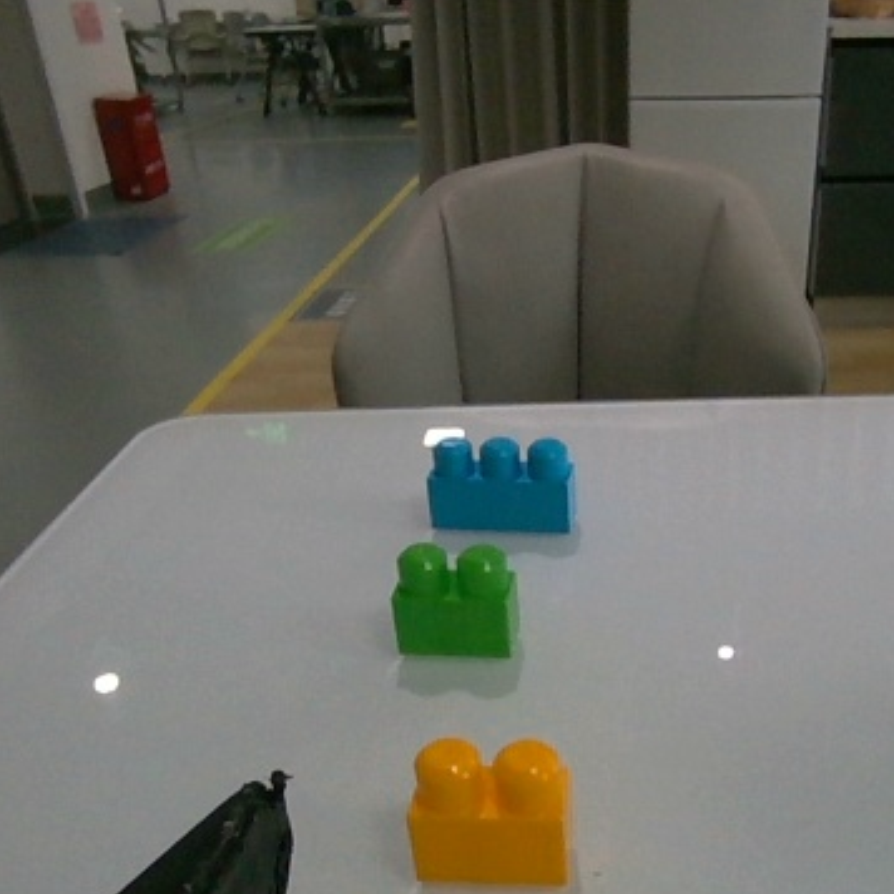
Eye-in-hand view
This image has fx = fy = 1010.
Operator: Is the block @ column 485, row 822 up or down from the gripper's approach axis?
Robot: Move down.
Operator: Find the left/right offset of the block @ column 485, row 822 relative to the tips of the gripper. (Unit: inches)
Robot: About 1.8 in to the left, I think.
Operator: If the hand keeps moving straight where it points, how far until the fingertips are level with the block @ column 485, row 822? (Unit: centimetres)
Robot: 21.7 cm ahead.
